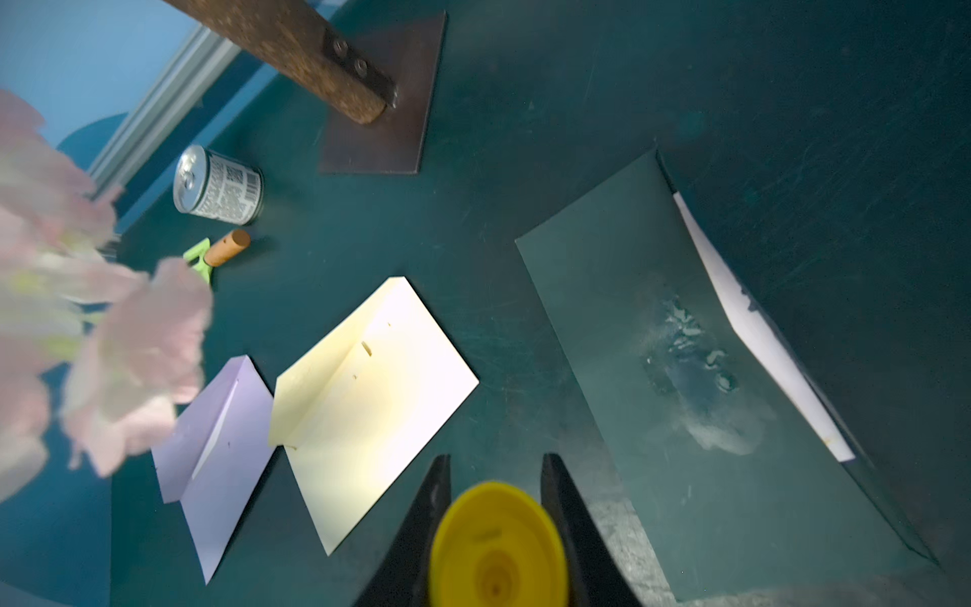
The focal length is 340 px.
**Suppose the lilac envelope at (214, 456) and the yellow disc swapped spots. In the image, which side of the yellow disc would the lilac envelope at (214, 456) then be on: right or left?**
Right

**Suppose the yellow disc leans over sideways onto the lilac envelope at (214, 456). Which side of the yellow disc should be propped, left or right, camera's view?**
Left

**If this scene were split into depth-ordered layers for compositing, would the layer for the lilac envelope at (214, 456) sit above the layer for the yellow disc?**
No

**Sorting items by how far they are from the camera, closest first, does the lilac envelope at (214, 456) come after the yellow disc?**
Yes

